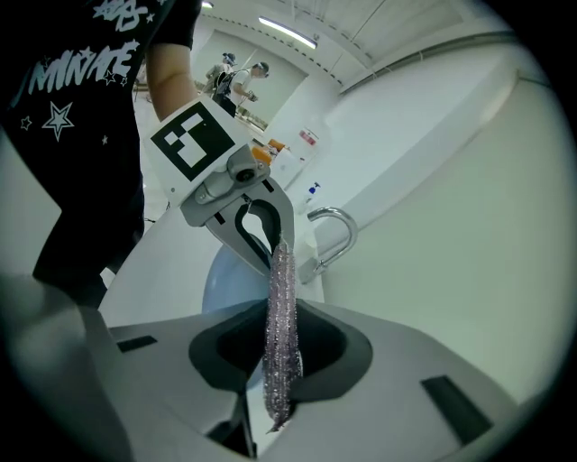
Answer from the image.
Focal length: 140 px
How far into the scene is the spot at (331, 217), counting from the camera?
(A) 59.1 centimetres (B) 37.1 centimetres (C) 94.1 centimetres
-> A
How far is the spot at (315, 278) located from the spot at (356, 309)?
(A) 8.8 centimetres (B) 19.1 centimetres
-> B
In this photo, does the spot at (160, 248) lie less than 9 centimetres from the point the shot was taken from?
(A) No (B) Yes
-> A
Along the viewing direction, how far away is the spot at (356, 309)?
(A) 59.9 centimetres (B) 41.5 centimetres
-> B
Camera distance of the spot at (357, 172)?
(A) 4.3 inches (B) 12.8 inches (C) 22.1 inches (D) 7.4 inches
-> C
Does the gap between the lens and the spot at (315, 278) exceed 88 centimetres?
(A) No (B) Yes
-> A
